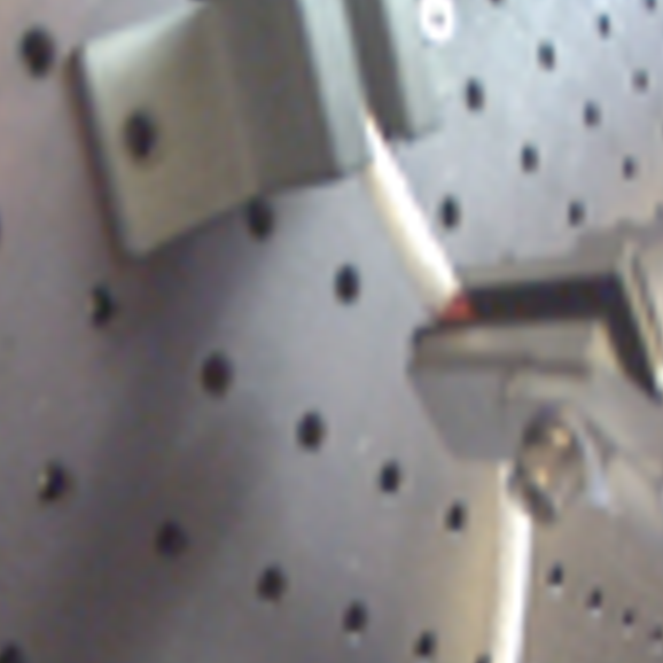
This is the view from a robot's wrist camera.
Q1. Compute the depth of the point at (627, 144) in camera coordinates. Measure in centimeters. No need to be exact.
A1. 24

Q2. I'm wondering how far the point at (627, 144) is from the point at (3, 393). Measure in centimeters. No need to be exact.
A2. 20

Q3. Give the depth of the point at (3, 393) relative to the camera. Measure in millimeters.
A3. 126

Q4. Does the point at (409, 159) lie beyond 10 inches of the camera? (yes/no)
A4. no

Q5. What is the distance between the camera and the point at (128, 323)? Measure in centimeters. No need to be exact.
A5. 14

